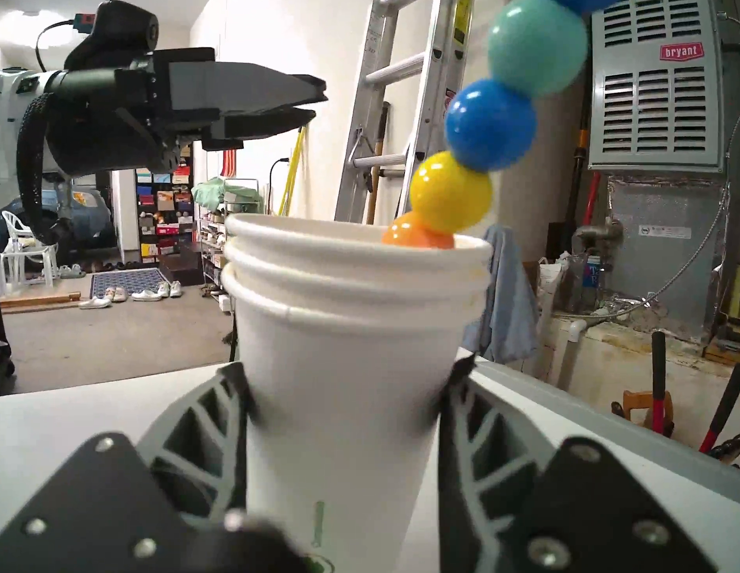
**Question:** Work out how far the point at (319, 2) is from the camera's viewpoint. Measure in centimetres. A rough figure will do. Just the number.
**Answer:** 198

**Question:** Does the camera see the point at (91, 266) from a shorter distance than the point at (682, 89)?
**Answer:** no

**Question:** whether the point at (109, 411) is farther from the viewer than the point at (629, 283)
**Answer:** no

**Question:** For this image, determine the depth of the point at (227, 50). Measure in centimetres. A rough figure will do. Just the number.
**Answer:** 329

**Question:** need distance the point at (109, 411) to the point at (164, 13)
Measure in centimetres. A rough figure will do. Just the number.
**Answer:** 550

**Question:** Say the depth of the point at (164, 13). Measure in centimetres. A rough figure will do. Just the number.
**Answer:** 393

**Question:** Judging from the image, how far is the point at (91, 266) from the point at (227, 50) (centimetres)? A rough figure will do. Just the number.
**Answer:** 330

